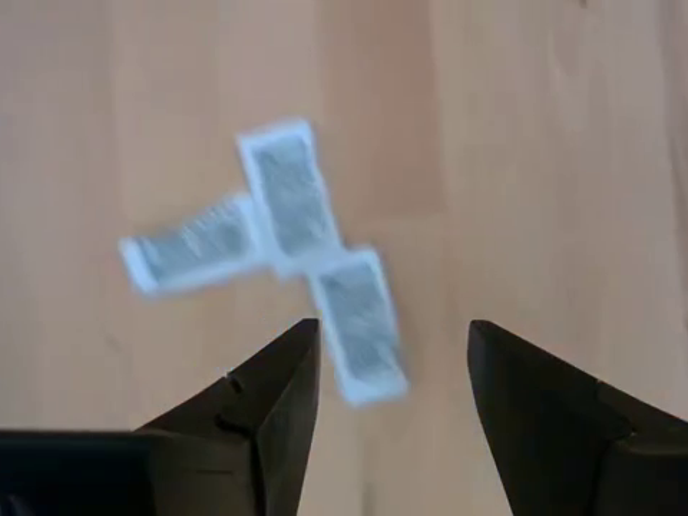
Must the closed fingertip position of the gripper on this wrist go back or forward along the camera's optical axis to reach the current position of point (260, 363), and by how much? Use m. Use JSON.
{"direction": "back", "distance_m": 0.030}

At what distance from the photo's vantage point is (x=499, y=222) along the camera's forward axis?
194 millimetres

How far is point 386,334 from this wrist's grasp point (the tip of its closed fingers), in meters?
0.086

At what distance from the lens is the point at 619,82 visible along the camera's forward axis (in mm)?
194

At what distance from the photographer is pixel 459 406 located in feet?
0.296

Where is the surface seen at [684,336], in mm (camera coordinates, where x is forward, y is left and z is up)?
(187, -138, -32)

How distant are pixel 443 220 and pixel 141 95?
14.2 cm

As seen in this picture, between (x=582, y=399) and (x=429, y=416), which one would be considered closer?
(x=582, y=399)

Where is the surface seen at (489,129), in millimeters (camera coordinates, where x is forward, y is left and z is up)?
(195, -61, 54)

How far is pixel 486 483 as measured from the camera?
0.261 ft

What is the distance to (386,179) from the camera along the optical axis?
0.645 ft

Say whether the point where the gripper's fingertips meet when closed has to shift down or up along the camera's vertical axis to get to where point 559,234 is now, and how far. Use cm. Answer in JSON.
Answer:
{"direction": "up", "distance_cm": 3.0}

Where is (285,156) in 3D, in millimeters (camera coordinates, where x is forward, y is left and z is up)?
(199, 25, 43)

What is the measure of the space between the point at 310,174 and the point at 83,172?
100 millimetres

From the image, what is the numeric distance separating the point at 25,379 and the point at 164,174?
10.8cm

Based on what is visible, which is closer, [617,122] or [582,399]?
[582,399]

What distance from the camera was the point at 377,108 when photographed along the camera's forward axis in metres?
0.198

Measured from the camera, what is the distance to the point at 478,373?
3.21 inches

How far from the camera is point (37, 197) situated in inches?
7.93

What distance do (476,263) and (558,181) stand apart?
0.048 m

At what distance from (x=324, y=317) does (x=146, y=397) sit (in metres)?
0.085

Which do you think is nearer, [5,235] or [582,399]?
[582,399]

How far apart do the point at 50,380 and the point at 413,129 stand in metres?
0.190

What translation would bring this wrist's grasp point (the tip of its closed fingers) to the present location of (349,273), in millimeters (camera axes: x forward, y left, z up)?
(87, 7, 14)

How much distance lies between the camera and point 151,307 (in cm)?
19.9
